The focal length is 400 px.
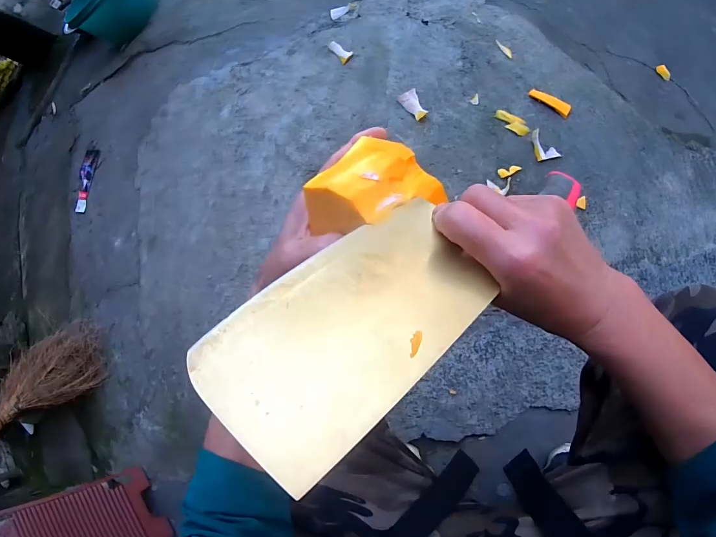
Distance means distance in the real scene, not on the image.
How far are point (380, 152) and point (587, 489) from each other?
30.8 centimetres

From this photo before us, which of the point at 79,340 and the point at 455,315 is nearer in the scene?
the point at 455,315

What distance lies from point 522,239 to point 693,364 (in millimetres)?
147

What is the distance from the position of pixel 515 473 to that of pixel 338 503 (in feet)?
0.560

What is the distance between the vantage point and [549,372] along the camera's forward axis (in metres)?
0.528

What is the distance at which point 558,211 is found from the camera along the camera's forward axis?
0.662 feet

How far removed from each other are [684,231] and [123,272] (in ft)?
3.724

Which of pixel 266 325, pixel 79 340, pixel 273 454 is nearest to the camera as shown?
pixel 273 454

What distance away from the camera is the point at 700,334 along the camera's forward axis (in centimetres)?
21.6

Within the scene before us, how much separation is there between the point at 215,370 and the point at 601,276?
0.214 meters

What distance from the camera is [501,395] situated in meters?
0.545

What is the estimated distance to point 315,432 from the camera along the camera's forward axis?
144mm

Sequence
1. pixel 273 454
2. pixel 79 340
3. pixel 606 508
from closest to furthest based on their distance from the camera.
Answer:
1. pixel 273 454
2. pixel 606 508
3. pixel 79 340

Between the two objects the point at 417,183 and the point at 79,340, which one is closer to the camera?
the point at 417,183

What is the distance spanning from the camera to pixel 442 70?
629 millimetres

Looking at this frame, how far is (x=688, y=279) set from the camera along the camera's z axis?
453mm

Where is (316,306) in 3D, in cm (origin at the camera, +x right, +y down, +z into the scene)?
(-2.0, 1.8, 18.5)

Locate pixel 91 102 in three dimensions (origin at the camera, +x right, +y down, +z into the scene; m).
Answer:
(-0.912, -0.577, 1.040)

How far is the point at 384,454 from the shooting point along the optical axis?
0.339 m

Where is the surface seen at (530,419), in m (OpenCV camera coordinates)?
(0.256, 0.223, 0.523)

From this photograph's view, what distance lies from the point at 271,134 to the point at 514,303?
25.37 inches

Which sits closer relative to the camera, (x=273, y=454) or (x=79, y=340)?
(x=273, y=454)

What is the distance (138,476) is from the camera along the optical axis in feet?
2.551
